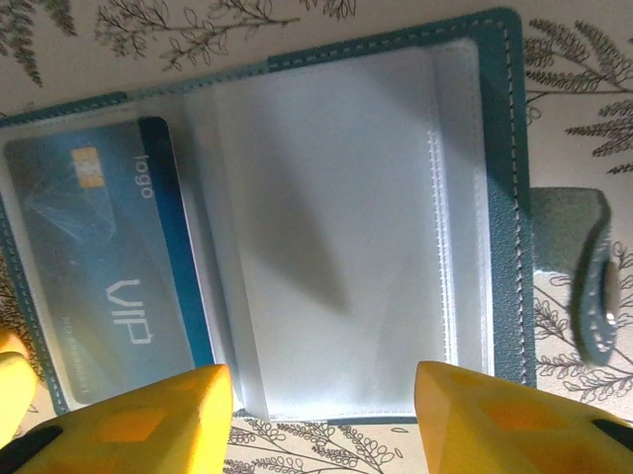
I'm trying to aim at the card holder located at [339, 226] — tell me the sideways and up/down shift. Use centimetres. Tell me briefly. The move is 0.4 centimeters right and 3.3 centimeters up.
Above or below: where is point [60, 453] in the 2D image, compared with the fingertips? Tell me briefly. Point [60, 453] appears below the fingertips in the 2D image.
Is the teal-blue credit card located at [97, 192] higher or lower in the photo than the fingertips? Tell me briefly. In the photo, the teal-blue credit card located at [97, 192] appears higher than the fingertips.
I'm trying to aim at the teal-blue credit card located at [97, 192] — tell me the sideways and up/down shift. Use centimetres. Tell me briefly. The move is 6.3 centimeters left and 3.8 centimeters up.
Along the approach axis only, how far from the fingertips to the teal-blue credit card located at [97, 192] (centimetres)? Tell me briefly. Something like 3.4 centimeters.
